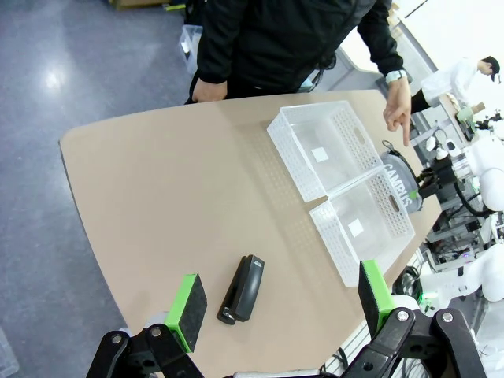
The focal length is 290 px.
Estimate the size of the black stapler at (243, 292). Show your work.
Actual size ≈ 11.8 cm
Endpoints: (230, 324), (258, 258)
Size in the image = √((258 − 230)² + (324 − 258)²) = 72 px
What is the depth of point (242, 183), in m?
0.56
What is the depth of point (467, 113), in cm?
182.4
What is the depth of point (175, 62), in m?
1.75
